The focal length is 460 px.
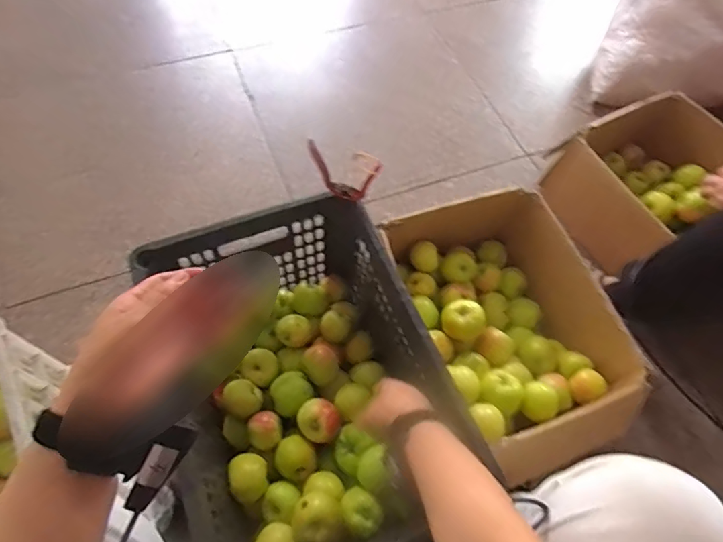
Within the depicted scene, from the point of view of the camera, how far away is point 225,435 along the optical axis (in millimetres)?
758

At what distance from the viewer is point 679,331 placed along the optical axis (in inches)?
27.66

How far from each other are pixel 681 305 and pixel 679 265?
0.064 m

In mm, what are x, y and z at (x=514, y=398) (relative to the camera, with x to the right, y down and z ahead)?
(240, 200, 718)

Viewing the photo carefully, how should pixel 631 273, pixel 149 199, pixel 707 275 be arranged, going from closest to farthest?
pixel 707 275, pixel 631 273, pixel 149 199

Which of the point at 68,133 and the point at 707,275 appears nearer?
the point at 707,275

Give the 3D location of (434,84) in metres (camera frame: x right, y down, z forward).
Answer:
(0.196, -0.500, 1.228)

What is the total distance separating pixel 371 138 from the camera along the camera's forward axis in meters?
1.101

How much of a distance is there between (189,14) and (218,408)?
120.7 cm

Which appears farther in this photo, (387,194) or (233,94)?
(233,94)

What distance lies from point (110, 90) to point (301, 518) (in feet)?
3.789

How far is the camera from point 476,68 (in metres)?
1.307

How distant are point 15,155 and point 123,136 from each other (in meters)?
0.233

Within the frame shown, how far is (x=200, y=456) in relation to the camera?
58.3 centimetres

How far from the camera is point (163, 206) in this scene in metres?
1.042

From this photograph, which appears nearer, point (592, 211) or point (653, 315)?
point (653, 315)

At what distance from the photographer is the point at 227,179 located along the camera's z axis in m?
1.091

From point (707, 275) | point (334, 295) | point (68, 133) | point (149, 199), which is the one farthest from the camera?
point (68, 133)

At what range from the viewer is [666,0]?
3.884 ft

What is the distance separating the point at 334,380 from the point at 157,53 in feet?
4.012

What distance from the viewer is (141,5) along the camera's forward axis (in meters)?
1.374

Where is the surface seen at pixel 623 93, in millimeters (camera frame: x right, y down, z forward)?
(723, -489, 1267)

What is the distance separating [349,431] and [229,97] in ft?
3.000
